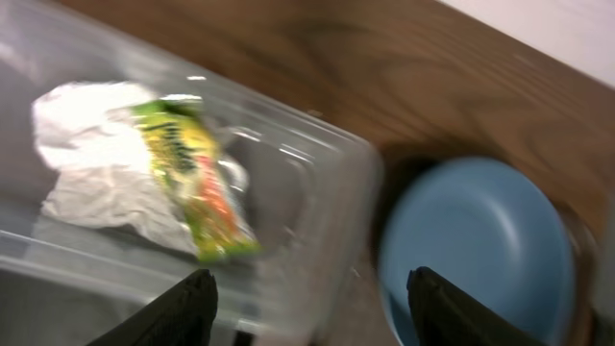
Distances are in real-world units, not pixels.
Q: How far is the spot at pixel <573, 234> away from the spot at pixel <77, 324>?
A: About 51.4cm
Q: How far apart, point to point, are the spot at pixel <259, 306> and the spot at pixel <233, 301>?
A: About 2.4cm
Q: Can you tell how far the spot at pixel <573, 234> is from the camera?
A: About 36.6cm
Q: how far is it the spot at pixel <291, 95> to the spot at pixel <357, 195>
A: About 11.6cm
